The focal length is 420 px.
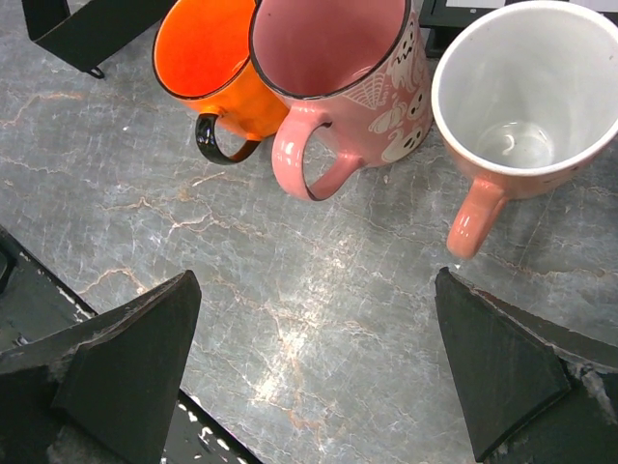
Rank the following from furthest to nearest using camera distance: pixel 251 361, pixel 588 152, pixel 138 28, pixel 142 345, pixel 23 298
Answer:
1. pixel 23 298
2. pixel 138 28
3. pixel 251 361
4. pixel 588 152
5. pixel 142 345

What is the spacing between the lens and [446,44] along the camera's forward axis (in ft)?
0.96

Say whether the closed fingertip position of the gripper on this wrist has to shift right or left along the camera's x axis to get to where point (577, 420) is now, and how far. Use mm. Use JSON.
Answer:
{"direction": "right", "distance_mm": 41}

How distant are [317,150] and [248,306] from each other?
0.13 m

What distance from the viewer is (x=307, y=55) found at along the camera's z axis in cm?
26.1

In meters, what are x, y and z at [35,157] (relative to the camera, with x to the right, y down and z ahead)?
(-0.298, -0.081, 0.460)

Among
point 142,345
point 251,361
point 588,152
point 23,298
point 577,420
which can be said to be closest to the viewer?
point 577,420

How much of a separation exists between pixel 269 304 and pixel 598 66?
0.25 m

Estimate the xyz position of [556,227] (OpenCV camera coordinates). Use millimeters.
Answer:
(156, -3, 256)

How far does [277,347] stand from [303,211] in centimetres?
10.5

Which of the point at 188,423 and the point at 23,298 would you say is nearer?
the point at 188,423

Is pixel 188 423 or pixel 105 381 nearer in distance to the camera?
pixel 105 381

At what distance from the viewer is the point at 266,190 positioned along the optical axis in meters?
0.34

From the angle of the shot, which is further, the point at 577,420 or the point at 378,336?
the point at 378,336

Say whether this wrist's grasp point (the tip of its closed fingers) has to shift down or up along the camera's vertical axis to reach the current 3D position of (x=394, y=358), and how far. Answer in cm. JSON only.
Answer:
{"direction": "down", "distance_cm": 6.8}

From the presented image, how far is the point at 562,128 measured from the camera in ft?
0.79

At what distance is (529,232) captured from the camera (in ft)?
0.86

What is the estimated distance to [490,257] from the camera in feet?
0.88

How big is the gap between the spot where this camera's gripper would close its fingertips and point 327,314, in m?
0.16

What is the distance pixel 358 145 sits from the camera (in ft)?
0.84

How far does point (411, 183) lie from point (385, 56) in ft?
0.40

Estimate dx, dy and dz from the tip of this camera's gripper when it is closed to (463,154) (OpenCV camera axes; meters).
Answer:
(0.066, -0.052, 0.035)

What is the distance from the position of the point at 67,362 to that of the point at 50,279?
40.7cm

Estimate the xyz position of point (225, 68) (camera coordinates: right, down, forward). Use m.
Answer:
(-0.067, -0.133, 0.340)

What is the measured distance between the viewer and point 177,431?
33.5 cm

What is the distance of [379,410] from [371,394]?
11mm

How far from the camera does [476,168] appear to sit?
188 millimetres
